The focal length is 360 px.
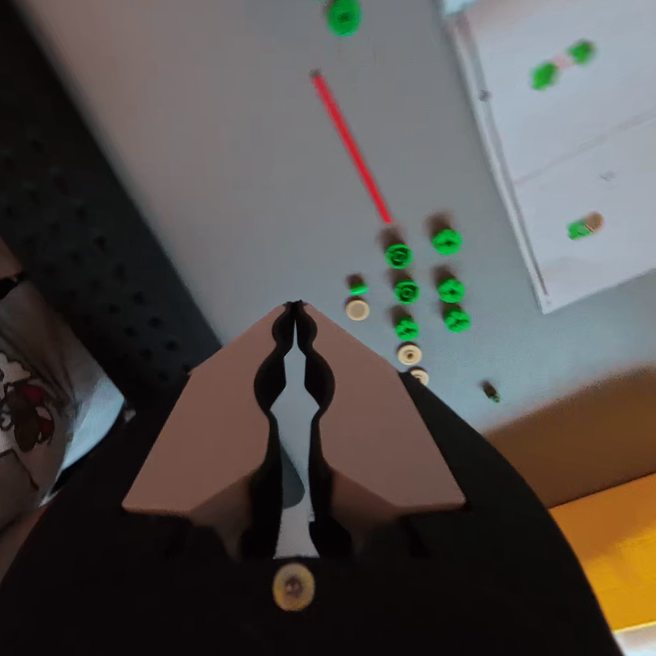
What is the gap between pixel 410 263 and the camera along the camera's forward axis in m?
0.26

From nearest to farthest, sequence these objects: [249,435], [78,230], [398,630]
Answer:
[398,630], [249,435], [78,230]

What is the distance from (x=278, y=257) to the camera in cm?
25.8

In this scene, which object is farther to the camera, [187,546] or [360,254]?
[360,254]

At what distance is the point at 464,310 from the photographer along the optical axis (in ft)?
0.89

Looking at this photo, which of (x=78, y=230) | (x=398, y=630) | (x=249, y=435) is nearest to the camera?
(x=398, y=630)

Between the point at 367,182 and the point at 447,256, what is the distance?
0.07 meters

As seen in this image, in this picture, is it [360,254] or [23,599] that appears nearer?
[23,599]

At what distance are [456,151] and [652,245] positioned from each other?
0.471 ft

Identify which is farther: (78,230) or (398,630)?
(78,230)

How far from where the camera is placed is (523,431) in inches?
12.41

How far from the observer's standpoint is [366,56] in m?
0.21

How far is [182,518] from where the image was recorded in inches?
2.36

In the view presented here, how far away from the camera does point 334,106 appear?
0.22 metres

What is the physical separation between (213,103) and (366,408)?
0.727ft

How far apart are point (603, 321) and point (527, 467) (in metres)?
0.14

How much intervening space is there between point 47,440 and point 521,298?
38.0cm

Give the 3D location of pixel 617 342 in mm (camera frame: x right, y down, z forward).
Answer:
(210, 11, 280)

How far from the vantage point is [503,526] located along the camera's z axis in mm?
63

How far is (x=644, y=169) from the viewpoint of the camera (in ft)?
0.77

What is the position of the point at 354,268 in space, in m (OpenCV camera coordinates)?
(0.018, -0.042, 0.261)

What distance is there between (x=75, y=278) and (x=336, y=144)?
20.2cm

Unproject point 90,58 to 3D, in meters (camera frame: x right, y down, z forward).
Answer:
(-0.144, -0.162, 0.209)
